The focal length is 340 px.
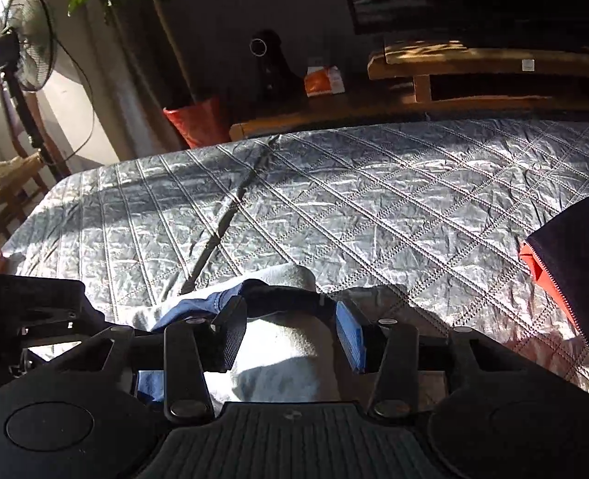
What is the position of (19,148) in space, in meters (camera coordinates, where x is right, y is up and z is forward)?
(-1.465, 0.469, 1.355)

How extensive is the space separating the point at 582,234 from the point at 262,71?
3.710ft

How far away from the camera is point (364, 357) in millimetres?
90

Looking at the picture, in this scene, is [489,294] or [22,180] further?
[22,180]

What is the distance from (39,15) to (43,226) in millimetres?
795

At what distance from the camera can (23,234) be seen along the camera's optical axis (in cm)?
61.7

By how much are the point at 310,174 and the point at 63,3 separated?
1.21 metres

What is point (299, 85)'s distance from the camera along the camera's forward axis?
44.65 inches

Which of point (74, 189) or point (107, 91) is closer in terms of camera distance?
point (74, 189)

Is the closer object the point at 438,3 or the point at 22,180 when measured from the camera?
the point at 438,3

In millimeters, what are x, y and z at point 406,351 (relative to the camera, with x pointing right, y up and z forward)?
(27, -27, 77)

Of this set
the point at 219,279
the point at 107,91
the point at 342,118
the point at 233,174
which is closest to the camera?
the point at 219,279

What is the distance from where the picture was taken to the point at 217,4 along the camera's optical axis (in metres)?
0.93

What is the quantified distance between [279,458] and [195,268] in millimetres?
345

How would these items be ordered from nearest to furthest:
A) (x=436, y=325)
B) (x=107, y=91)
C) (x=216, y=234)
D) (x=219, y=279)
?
(x=436, y=325), (x=219, y=279), (x=216, y=234), (x=107, y=91)

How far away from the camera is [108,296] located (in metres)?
0.38

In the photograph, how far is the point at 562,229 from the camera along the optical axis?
197mm

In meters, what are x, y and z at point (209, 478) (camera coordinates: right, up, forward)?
(-0.013, -0.036, 0.042)

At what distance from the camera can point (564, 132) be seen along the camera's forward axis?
1.260 ft

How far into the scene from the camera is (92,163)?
4.265 feet

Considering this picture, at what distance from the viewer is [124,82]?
3.543 feet

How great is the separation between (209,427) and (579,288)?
21.7 cm

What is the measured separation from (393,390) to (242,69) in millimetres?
1233
